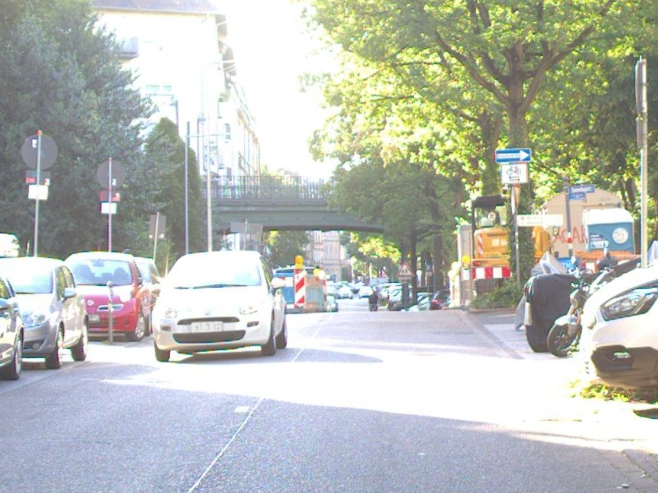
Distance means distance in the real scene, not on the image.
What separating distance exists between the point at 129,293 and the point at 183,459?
79.2 ft

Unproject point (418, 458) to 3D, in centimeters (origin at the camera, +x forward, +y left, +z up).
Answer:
(1831, -65, -153)

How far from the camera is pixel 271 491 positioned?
15789 millimetres

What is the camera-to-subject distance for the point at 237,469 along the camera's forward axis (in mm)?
17472

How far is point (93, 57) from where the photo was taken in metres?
74.0

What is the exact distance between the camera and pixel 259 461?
1805 cm

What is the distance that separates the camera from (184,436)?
20.6 m

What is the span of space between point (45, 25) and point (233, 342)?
39.4 m

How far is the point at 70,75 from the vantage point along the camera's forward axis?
7353cm

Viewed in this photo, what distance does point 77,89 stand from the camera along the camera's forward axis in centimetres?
7361

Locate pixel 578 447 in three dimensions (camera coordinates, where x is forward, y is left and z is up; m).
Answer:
(19.12, -1.90, -1.53)

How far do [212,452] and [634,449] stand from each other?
3182 millimetres

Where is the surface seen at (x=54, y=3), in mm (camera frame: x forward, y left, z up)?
(72984, 7903, 6958)

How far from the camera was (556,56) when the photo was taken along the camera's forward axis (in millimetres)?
59222

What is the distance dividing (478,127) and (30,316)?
39.1m

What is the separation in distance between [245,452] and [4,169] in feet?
179

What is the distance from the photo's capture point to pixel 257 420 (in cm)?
2206
